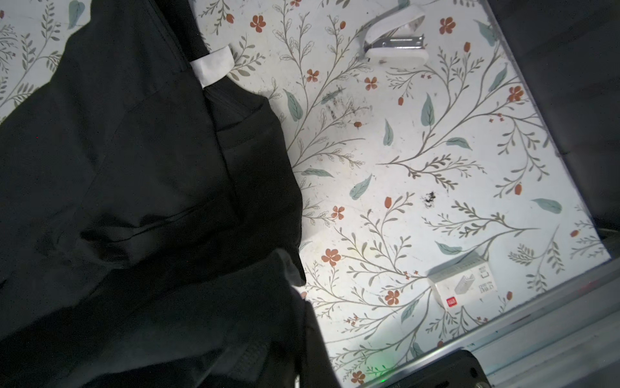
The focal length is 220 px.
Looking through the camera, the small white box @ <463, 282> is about 21.8 cm away.
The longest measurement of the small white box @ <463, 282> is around 5.9 cm.
